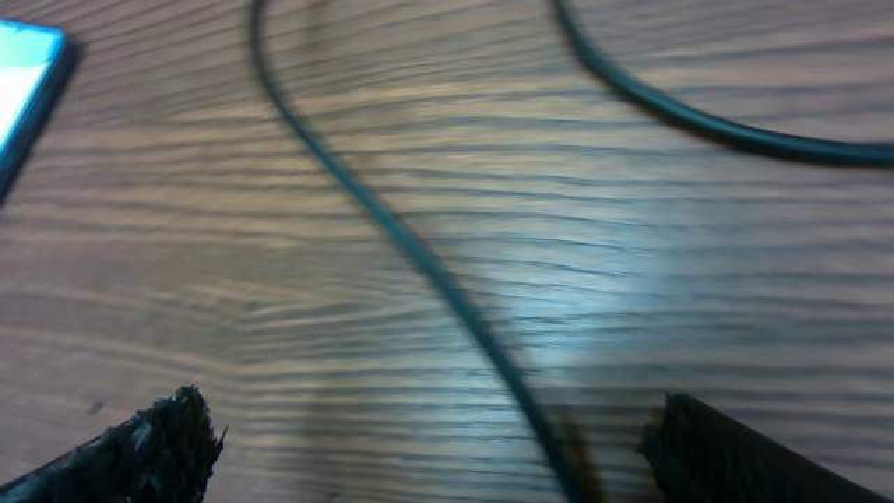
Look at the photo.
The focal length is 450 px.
By how much, and which way, is the phone off to the side of the gripper? I need it in millimetres. Roughly is fine. -> Left 181mm.
What depth does the camera see the phone at? I need it in millimetres. Roughly is fine. -> 200mm.
